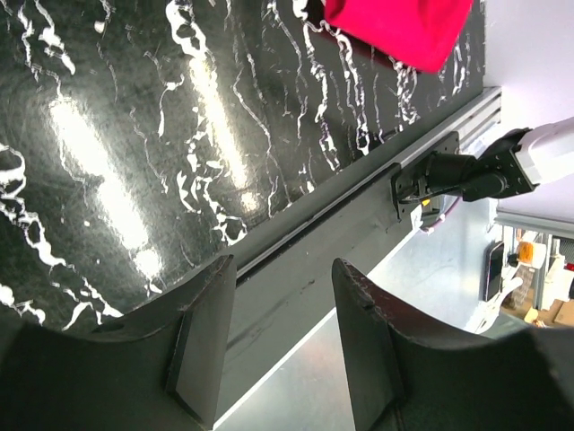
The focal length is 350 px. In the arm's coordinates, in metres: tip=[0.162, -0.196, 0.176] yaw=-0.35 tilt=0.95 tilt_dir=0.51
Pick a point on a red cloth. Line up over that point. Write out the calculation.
Red cloth: pixel (417, 31)
Spot straight below the gripper: (139, 209)
Offset right in the image ≈ 0.320 m
Offset up in the image ≈ 0.185 m
Image right, in the arm's axes = (cos(yaw), sin(yaw)) = (cos(-0.35), sin(-0.35)) = (0.939, -0.343)
Image up, in the arm's axes = (-sin(yaw), cos(yaw)) = (0.343, 0.939)
Move = offset right × image right + offset up × image up = 0.320 × (0.939, -0.343) + 0.185 × (0.343, 0.939) = (0.364, 0.064) m
Goal = tip + move = (0.162, -0.196) + (0.364, 0.064) = (0.526, -0.132) m
Distance to move = √(0.364² + 0.064²) = 0.370 m
Already lined up (within 0.02 m)? 0.370 ≥ 0.02, so no
